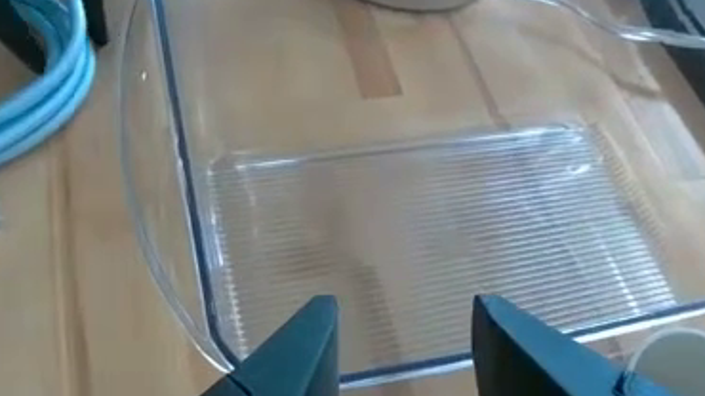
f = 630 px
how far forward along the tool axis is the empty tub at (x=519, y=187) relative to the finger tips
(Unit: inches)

7.7 in

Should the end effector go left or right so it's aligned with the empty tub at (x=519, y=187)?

right

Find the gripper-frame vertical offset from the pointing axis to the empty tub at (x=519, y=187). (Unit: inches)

down 1.3 in

